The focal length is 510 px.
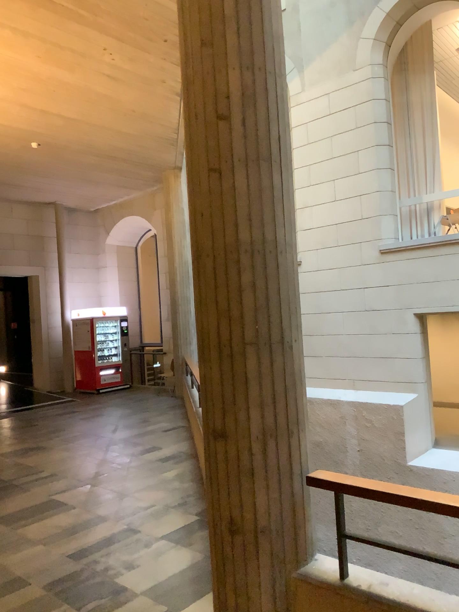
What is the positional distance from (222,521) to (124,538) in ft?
6.00

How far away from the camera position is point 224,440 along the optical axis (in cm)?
240

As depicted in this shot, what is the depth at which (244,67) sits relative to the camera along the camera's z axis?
7.86ft

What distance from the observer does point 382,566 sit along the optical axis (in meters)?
2.33

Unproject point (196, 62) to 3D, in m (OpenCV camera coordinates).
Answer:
(-0.16, -1.14, 2.44)

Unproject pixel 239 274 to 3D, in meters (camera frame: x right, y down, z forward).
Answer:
(0.05, -0.11, 2.37)

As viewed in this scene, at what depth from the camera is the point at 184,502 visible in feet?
14.9

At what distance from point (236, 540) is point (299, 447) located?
52cm

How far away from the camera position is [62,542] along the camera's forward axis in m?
3.85

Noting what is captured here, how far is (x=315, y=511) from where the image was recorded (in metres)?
2.53

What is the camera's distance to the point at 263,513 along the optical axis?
91.9 inches

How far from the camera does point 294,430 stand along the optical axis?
2.42m

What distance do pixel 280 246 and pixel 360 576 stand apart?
1.52 meters

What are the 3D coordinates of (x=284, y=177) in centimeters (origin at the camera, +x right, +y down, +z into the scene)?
(27, -59, 246)

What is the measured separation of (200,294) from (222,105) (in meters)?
0.90

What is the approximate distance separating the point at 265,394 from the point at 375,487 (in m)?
0.61

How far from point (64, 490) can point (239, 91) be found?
4.19 m

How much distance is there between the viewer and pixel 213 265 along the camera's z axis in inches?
95.4
